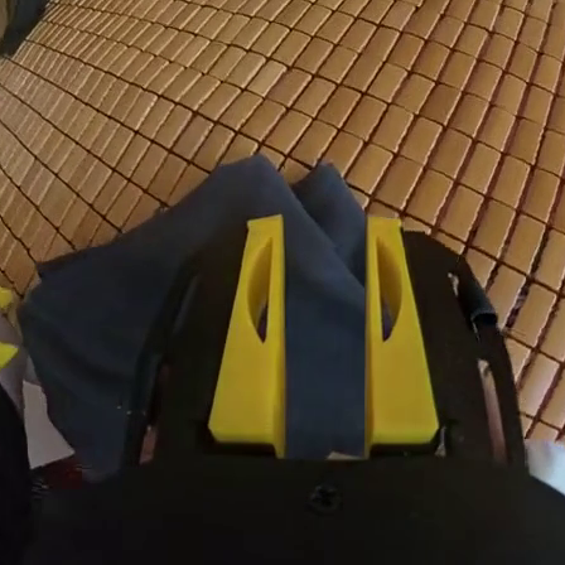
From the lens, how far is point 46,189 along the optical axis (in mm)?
293

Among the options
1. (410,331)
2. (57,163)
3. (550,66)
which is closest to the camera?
(410,331)

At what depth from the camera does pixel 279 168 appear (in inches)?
9.23

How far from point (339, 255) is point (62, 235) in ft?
0.781

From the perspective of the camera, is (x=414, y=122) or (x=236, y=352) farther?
(x=414, y=122)

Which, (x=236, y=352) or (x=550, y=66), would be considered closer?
(x=236, y=352)

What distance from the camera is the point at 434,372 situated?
6.9cm

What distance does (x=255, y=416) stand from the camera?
6.7 cm

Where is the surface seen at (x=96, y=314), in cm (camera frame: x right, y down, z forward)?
(-13.9, 2.8, 25.1)

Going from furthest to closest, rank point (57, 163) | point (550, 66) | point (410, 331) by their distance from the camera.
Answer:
point (57, 163) → point (550, 66) → point (410, 331)

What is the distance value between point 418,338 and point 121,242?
0.235 metres

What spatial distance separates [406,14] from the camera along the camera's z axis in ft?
0.733

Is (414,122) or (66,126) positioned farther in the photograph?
(66,126)

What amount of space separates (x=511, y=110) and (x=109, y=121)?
33.7 cm

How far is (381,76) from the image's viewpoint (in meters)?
0.224

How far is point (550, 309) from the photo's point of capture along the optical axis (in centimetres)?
17.6

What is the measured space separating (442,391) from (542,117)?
0.775 ft

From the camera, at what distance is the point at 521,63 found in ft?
0.636

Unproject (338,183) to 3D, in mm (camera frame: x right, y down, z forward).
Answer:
(35, -62, 215)

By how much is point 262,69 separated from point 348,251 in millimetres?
165

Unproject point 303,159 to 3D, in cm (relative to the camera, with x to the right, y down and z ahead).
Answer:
(1.3, -8.3, 23.0)

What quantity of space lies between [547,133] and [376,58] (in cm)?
14.1

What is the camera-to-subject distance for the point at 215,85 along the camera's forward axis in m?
0.258
